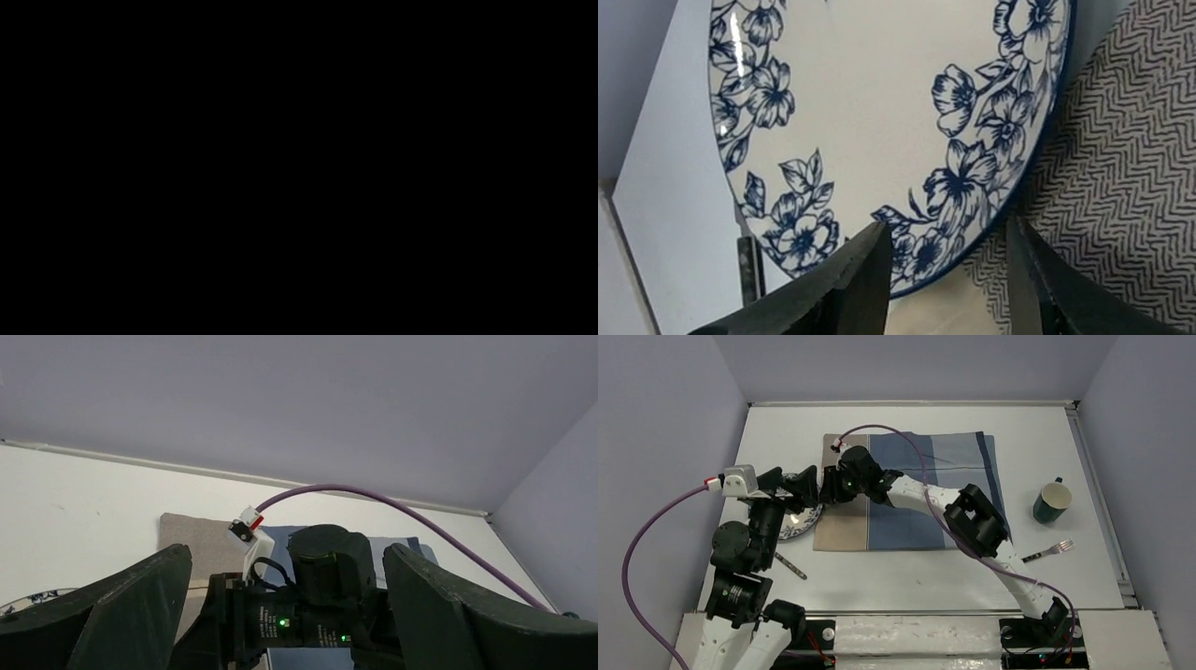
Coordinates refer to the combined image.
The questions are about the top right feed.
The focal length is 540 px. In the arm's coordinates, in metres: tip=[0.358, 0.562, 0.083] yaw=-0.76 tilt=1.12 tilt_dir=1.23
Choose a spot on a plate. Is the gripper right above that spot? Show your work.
Plate: at (889, 33)
Spot straight below the gripper: (997, 226)
Offset right in the image ≈ -0.064 m
Offset up in the image ≈ 0.077 m
Image right, in the arm's axes = (cos(yaw), sin(yaw)) = (cos(-0.76), sin(-0.76)) = (0.725, -0.689)
Image up, in the arm's axes = (-sin(yaw), cos(yaw)) = (0.689, 0.725)
Move = offset right * image right + offset up * image up = -0.064 * (0.725, -0.689) + 0.077 * (0.689, 0.725) = (0.007, 0.100) m
Target = tip + move = (0.358, 0.562) + (0.007, 0.100) = (0.365, 0.662) m
Length of the move = sqrt(0.007^2 + 0.100^2) = 0.100 m
Lined up (within 0.02 m)? 0.100 >= 0.02, so no
